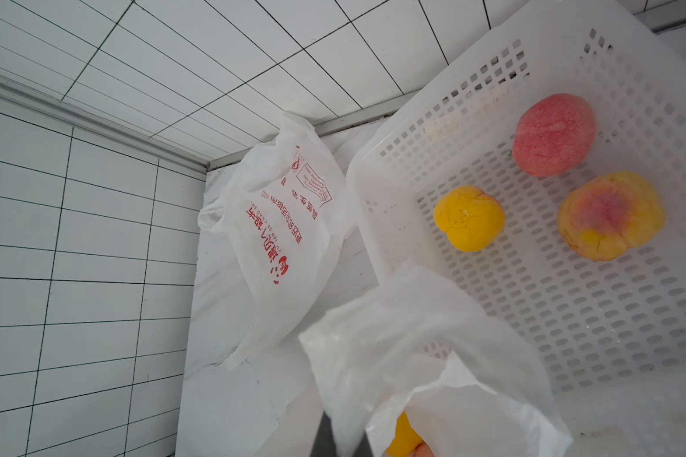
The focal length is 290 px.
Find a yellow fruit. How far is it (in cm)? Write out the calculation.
Pixel: (470, 216)
Opposite edges: (450, 192), (491, 243)
Span in pixels = √((491 − 450)² + (243 − 192)²) = 65 px
Actual span ≈ 6.7 cm
Distance from the camera = focal length × actual span / span in pixels = 290 × 6.7 / 65 = 29.9 cm
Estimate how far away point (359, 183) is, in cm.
35.6
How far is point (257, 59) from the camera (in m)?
0.417
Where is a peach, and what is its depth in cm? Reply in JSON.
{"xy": [610, 220], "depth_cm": 23.9}
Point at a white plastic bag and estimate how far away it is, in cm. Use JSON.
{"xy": [277, 211], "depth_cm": 57.6}
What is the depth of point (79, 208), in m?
0.615
